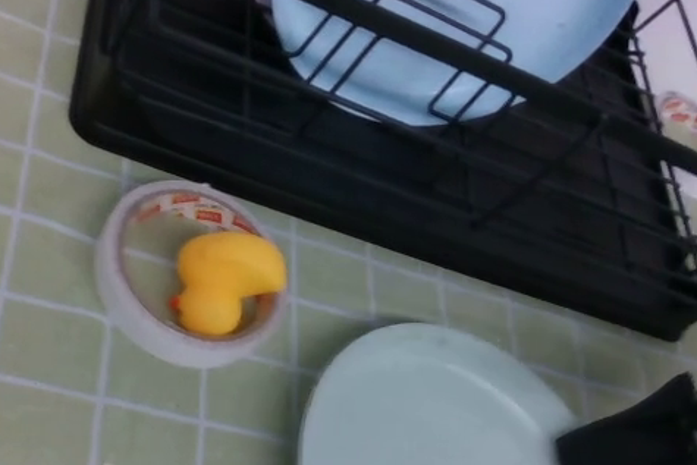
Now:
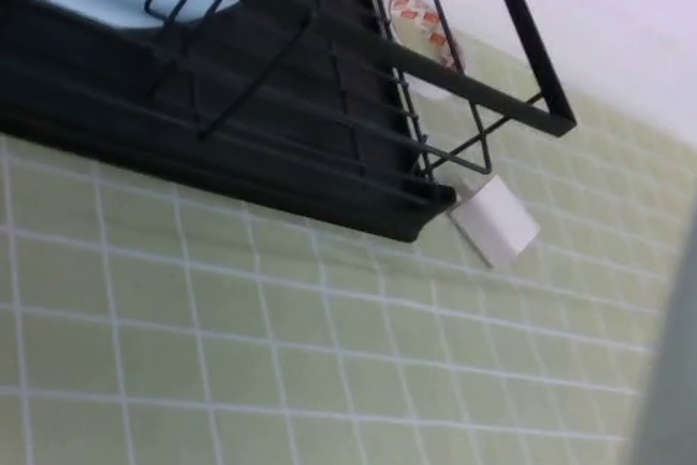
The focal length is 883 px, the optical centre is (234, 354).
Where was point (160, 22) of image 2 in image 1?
[444, 121]
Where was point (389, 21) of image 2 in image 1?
[661, 123]
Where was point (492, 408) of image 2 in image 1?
out of view
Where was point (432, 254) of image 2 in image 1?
[693, 355]
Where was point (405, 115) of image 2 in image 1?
[674, 214]
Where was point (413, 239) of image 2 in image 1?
[676, 339]
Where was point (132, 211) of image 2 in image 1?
[400, 291]
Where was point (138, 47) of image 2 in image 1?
[420, 143]
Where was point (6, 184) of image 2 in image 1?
[293, 259]
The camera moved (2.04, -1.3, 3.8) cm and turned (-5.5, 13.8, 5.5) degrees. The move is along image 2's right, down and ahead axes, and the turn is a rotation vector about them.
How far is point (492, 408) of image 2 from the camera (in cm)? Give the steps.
Same point in image 1: out of view, so can't triangulate
Estimated depth: about 59.7 cm
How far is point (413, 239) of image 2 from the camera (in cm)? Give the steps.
Same point in image 1: (676, 339)
Lens distortion: small
Corrected for the turn = (676, 339) rotated by (5.5, -13.8, -5.5) degrees = (430, 229)
Shift in x = 430 - 413 = 17 px
Pixels from centre = 430 - 234 = 196 px
Depth = (focal length * move right - pixels from centre * move ahead) / shift = (883 * 2.04 - 196 * 3.8) / 17 = (1801.32 - 744.8) / 17 = 1056.52 / 17 = 62.1 cm
